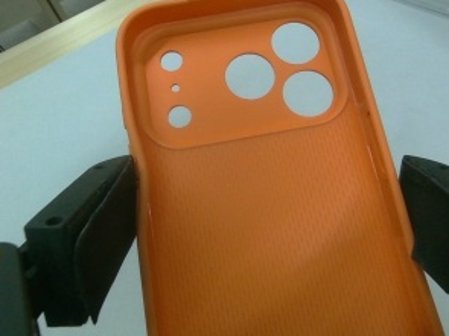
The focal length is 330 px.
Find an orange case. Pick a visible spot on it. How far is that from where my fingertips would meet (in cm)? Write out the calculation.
Where the fingertips would meet: at (263, 175), depth ≈ 11.4 cm
Orange case: at (276, 240), depth ≈ 9.0 cm
Forward = object depth − fingertip depth = 9.0 − 11.4 = -2.4 cm
Right of the fingertips ≈ 0.2 cm
Down from the fingertips ≈ 1.6 cm
Distance = √(forward² + right² + down²) = √((-2.4)² + 0.2² + 1.6²) = 2.9 cm
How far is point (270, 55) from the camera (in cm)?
10.5
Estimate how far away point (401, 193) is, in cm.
8.5
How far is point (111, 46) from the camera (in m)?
0.29
